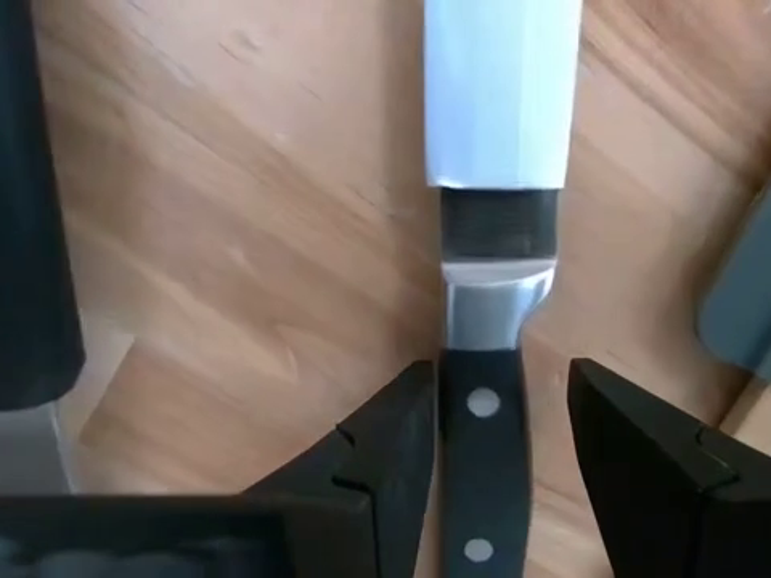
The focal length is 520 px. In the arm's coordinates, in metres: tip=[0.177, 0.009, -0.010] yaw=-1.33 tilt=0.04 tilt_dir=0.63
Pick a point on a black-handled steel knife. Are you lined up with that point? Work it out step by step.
Black-handled steel knife: pixel (489, 241)
Spot straight below the gripper: (510, 379)
Gap right in the image ≈ -0.005 m
Gap up in the image ≈ 0.032 m
Image right, in the arm's axes = (cos(yaw), sin(yaw)) = (cos(-1.33), sin(-1.33)) = (0.238, -0.971)
Image up, in the arm's axes = (-sin(yaw), cos(yaw)) = (0.971, 0.238)
Move = gap right × image right + gap up × image up = -0.005 × (0.238, -0.971) + 0.032 × (0.971, 0.238) = (0.030, 0.012) m
New position = tip + move = (0.177, 0.009) + (0.030, 0.012) = (0.207, 0.021) m
Distance to move = √(0.030² + 0.012²) = 0.032 m
Lined up (within 0.02 m)? 0.032 ≥ 0.02, so no
